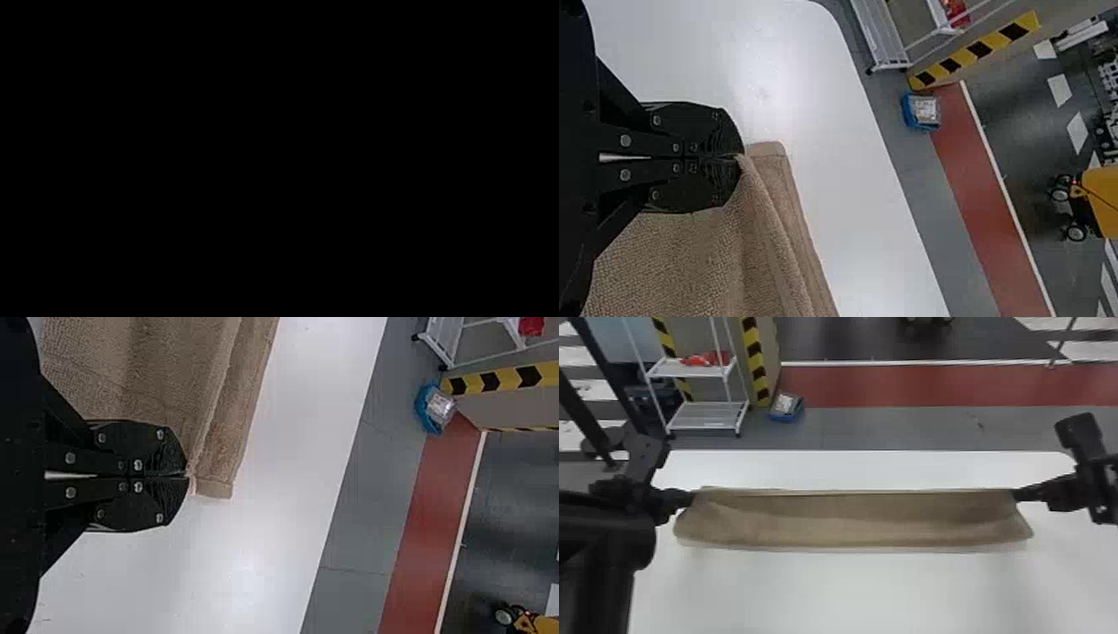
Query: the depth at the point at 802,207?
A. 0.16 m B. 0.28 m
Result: B. 0.28 m
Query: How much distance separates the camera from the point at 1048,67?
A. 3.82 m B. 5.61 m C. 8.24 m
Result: B. 5.61 m
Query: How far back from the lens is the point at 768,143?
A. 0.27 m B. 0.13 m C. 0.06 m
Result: A. 0.27 m
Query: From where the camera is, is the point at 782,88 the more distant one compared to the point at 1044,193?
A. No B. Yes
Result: A. No
